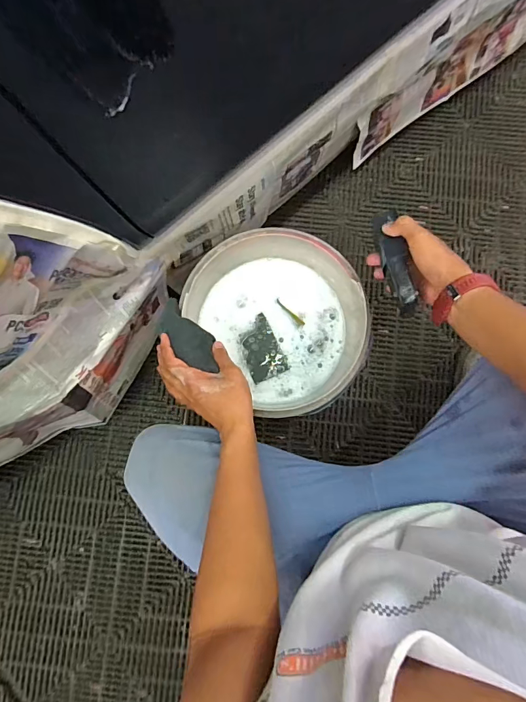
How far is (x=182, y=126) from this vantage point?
1.436 ft

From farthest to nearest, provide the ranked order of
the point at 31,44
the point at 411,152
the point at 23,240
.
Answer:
the point at 411,152 → the point at 23,240 → the point at 31,44

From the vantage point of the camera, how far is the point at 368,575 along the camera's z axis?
377 millimetres

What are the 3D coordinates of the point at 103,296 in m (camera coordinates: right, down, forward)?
(-0.234, -0.079, 0.567)

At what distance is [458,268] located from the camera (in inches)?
17.93

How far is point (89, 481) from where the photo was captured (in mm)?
873

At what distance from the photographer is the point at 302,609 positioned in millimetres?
377

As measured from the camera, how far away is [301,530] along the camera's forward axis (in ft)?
1.686

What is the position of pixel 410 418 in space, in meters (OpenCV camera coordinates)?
(0.342, 0.157, 0.895)

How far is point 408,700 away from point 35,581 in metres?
0.898

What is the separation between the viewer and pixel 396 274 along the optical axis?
50.8cm

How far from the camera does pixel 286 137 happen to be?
0.581 meters

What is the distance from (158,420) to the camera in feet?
2.957

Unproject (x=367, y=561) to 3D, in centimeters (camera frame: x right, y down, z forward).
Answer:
(10.8, 21.7, 39.8)

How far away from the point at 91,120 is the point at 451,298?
0.412m

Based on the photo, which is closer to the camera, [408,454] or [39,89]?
[39,89]

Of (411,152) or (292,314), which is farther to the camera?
(411,152)

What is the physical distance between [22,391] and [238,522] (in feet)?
1.087

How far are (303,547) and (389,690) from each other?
280mm

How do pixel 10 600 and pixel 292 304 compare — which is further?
pixel 10 600

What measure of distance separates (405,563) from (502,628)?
4.81 inches

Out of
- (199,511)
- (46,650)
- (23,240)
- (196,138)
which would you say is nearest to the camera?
(23,240)

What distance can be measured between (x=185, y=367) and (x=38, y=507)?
0.605 meters
